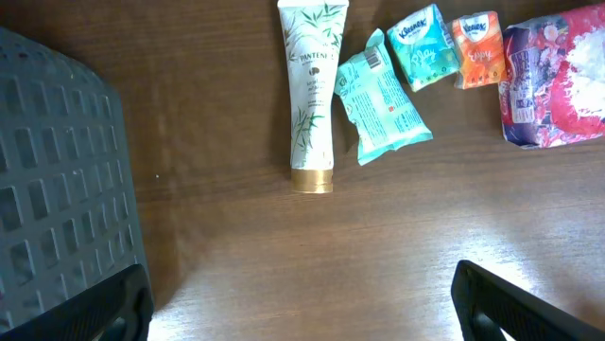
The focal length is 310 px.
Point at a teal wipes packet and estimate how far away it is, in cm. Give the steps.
Pixel: (383, 115)
Opposite edges: (359, 53), (395, 149)
Span in the image = √((395 - 359)² + (149 - 53)²) = 103 px
Actual span ≈ 11.1 cm
Distance from the camera = focal length · actual span / span in the image = 310 · 11.1 / 103 = 33.4 cm
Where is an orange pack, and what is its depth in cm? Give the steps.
Pixel: (475, 28)
Opposite edges: (458, 51), (503, 48)
Span in the image = √((503 - 458)² + (51 - 48)²) = 45 px
Actual span ≈ 4.8 cm
Distance from the camera = focal length · actual span / span in the image = 310 · 4.8 / 45 = 33.1 cm
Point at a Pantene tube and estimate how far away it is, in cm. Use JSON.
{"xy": [312, 17], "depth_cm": 32.9}
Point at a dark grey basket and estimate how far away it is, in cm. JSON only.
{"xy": [70, 230], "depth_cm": 24.2}
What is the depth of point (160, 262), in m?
0.39
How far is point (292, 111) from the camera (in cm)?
33.7
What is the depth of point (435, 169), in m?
0.38
